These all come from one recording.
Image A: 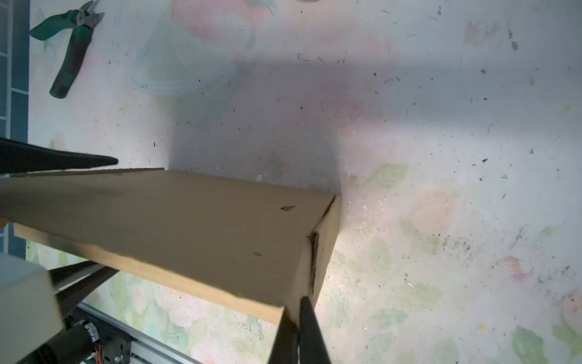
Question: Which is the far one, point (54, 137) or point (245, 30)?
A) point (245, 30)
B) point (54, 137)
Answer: B

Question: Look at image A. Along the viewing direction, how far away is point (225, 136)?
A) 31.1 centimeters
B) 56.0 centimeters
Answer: A

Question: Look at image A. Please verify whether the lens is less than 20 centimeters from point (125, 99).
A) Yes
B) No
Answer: B

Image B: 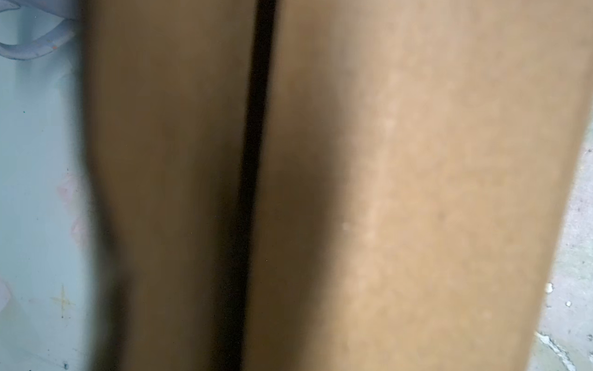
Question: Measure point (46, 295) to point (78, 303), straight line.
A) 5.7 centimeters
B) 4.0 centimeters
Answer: B

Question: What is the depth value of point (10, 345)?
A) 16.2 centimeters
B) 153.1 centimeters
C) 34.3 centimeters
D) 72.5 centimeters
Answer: C

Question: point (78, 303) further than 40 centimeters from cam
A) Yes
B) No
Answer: B

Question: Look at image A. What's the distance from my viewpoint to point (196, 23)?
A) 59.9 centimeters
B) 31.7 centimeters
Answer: B

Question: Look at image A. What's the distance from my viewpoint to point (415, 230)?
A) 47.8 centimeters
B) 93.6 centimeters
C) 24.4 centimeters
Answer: C

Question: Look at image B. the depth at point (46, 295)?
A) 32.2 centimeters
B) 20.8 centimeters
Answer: A

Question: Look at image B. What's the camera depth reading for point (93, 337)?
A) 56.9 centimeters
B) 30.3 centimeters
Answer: B

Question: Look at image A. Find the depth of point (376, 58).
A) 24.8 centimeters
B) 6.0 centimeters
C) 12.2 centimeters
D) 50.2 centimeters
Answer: A

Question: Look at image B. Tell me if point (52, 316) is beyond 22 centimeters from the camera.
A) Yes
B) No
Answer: A

